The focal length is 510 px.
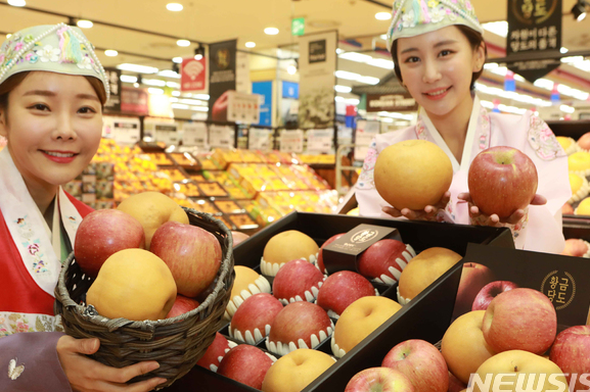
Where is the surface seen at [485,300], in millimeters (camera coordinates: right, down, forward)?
(434, 239, 1171)

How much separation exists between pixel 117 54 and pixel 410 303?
14656 millimetres

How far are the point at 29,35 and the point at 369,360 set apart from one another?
1272mm

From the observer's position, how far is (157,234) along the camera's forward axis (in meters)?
1.23

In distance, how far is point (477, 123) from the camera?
2011 millimetres

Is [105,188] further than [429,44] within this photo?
Yes

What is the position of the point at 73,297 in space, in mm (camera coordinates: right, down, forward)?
(-530, 243, 1221)

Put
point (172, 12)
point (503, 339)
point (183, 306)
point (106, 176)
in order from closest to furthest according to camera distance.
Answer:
point (503, 339) < point (183, 306) < point (106, 176) < point (172, 12)

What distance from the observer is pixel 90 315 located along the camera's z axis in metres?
0.94

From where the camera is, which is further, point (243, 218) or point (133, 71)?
point (133, 71)

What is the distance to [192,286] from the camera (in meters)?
1.20

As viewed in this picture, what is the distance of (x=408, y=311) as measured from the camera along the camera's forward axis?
1.16 meters

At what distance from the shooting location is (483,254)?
122cm

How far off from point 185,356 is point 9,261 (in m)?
0.68

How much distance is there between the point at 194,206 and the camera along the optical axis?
5.76 m

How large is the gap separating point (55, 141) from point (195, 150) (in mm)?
5446

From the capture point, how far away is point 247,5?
10.1 metres

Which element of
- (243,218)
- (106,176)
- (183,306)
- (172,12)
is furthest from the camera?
(172,12)

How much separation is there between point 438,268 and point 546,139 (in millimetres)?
914

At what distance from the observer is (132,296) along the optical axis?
3.22 ft

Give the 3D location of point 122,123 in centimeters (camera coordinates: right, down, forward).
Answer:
(-212, -90, 628)

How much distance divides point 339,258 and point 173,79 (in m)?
18.1
